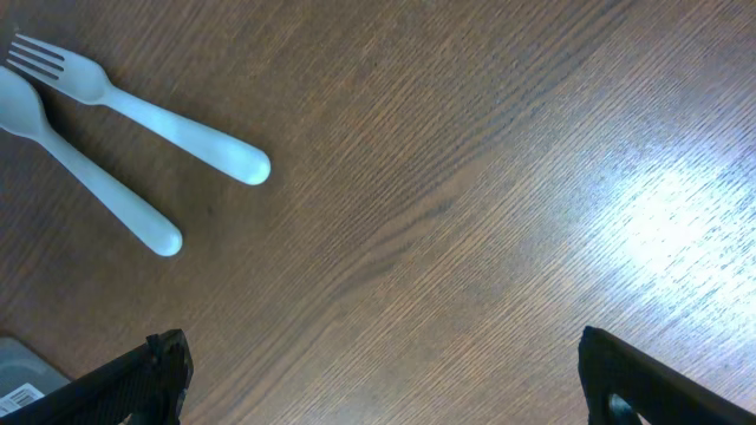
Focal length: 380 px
What sign is the pale plastic spoon at x=21, y=112's horizontal offset from centre if leftward counts as positive, negative or positive? Return JSON.
Answer:
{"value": "positive"}
Would you be wrong to say the fork at x=79, y=80 is in neither the centre nor the right of the picture? Return JSON.
Answer:
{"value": "no"}
Someone facing the camera is told to glance toward the pale plastic spoon at x=21, y=112. With 12 o'clock straight ahead, should they glance nearer 9 o'clock or 3 o'clock? Return JSON.
Answer:
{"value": "3 o'clock"}
